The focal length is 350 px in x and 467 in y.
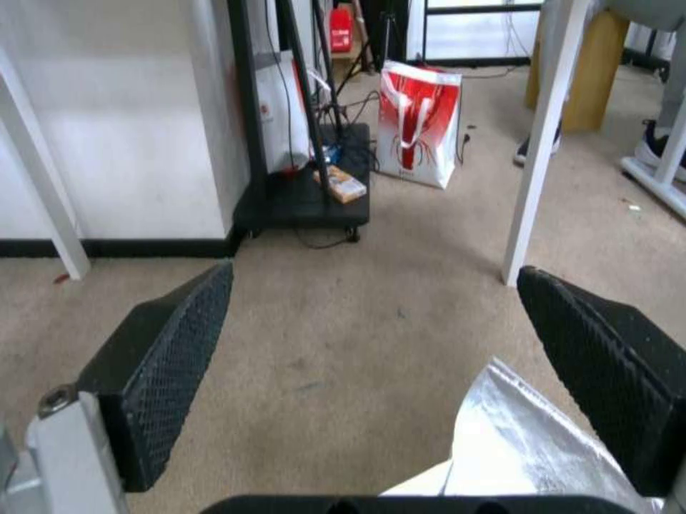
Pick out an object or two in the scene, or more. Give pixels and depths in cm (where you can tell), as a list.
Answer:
- black cart (308, 193): 113.0 cm
- foil (514, 442)

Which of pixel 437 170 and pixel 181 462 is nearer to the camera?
pixel 181 462

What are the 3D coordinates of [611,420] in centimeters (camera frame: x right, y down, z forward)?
(6.3, 2.8, 8.1)

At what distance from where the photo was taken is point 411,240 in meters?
1.072

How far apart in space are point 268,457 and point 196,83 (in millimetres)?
662

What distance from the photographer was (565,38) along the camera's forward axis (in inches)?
25.16

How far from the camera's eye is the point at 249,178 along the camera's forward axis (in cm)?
119.2

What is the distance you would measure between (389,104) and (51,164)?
3.404ft

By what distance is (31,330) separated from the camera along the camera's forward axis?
0.855m

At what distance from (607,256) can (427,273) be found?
52.8 cm

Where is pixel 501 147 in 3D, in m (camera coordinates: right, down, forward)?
(0.707, -0.385, 1.552)

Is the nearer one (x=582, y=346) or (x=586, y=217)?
(x=582, y=346)

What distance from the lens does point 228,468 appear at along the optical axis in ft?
1.987

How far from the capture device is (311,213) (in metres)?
1.046

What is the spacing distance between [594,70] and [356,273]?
4.702 feet

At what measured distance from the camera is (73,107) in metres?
0.863

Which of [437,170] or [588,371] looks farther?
[437,170]

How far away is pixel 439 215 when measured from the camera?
1.166 metres
